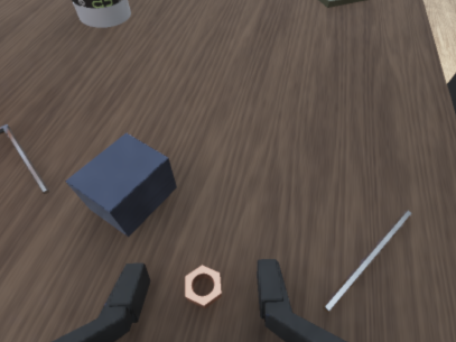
what's the forward distance to the hex key located at (18, 149) from the fingertips along the tool axis
Say it as you would aloud.

Seven centimetres

Compute the lateral displacement of the hex key located at (18, 149) from the center of the fingertips. Say it as you would aloud.

Left by twelve centimetres

Distance of the driver bit located at (365, 262) from the gripper fingertips? Say it as you would aloud.

Eight centimetres

How far is the block located at (124, 183) laterally from where the fingertips are? Say it as you would aloud.

Left by four centimetres

whats the distance gripper tips -> the spot at (256, 117)
Say it as you would aloud.

Twelve centimetres

How far must the arm move sideways so the gripper is aligned with the spot at (341, 223)? Say it as you would aloud.

Right by eight centimetres

